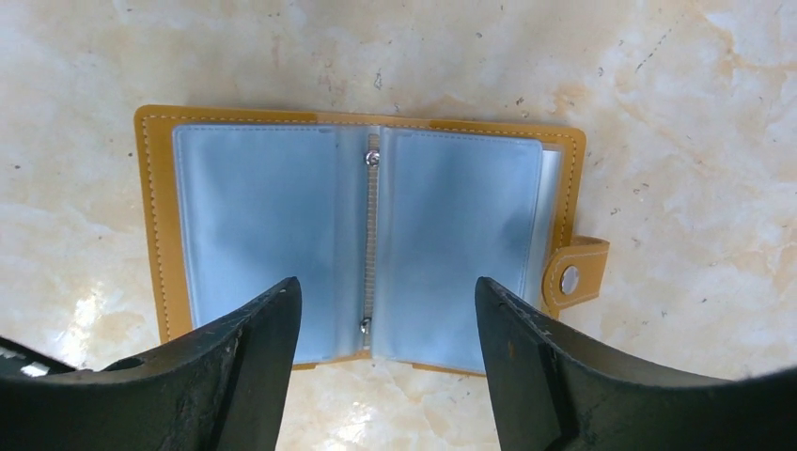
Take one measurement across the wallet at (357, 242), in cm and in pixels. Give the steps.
Physical span ≈ 17.5 cm
Edge pixels: (147, 233), (606, 253)
Span in the image = √((606 − 147)² + (253 − 233)²) = 459 px
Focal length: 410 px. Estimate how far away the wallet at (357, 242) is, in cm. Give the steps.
Distance = focal length × physical span / span in the image = 410 × 17.5 / 459 = 15.6 cm
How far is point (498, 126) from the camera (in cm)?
15.6
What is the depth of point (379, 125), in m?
0.155
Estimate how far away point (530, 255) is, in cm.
15.8
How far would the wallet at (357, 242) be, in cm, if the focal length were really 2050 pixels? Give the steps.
Distance = focal length × physical span / span in the image = 2050 × 17.5 / 459 = 78.2 cm
